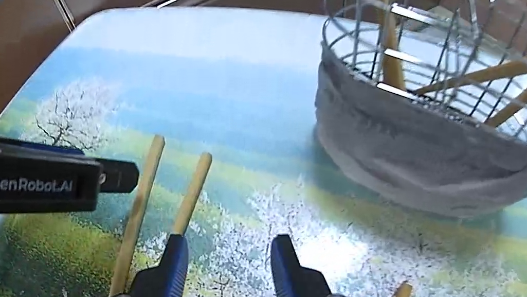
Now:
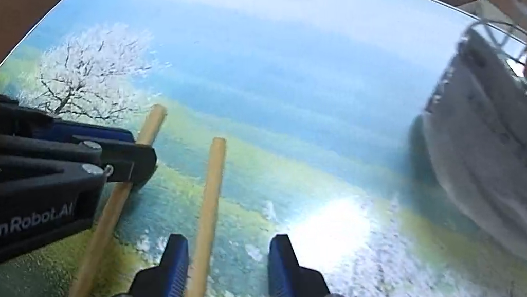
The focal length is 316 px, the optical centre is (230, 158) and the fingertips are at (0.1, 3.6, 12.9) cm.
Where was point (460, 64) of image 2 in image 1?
[321, 70]
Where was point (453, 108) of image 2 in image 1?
[320, 101]
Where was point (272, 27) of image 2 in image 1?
[208, 66]
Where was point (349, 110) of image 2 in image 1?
[276, 121]
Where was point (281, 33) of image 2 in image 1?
[215, 70]
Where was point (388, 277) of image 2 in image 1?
[297, 235]
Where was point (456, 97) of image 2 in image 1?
[321, 93]
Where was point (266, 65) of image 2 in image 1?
[206, 96]
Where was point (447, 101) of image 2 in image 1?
[318, 98]
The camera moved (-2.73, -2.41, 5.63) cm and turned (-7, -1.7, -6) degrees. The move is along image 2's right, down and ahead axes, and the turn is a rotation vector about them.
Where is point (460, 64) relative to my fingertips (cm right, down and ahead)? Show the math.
In image 1: (321, 70)
Lens distortion: too large to triangulate
Estimated depth ≈ 11.0 cm
Right of the camera ≈ 10.4 cm
Down from the camera ≈ -4.3 cm
Offset = (right, down, depth) − fingertips = (10.4, -4.3, 11.0) − (0.1, 3.6, 12.9) = (10.3, -7.9, -1.9) cm
Between the fingers? no
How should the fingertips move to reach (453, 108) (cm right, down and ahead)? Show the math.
In image 1: (320, 101)
Lens distortion: too large to triangulate
Estimated depth ≈ 11.8 cm
Right of the camera ≈ 10.3 cm
Down from the camera ≈ -2.3 cm
Offset = (right, down, depth) − fingertips = (10.3, -2.3, 11.8) − (0.1, 3.6, 12.9) = (10.2, -5.9, -1.1) cm
Between the fingers? no
